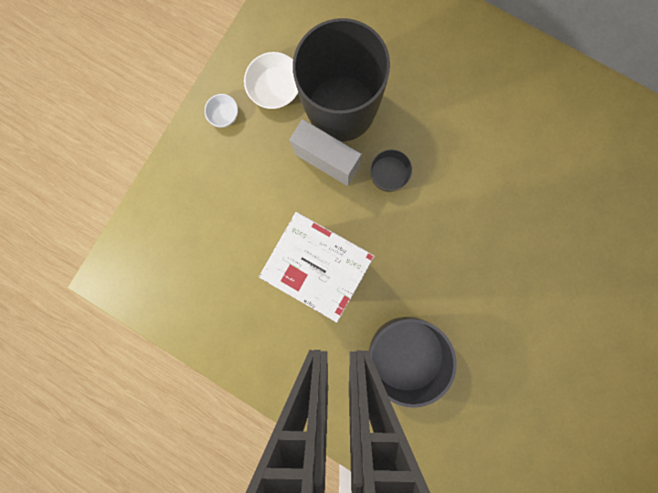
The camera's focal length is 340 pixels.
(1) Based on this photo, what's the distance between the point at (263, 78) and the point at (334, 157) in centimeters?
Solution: 22
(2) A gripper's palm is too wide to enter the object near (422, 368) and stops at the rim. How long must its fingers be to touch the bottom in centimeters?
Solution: 5
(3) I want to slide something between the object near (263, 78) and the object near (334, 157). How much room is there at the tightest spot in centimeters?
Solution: 6
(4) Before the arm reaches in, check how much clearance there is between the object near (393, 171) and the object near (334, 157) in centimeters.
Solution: 2
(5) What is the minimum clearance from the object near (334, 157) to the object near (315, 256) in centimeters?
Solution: 10
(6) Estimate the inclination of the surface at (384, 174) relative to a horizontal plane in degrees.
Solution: 0
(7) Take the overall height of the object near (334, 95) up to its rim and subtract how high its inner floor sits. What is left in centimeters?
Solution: 13
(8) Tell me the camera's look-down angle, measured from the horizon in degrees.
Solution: 86
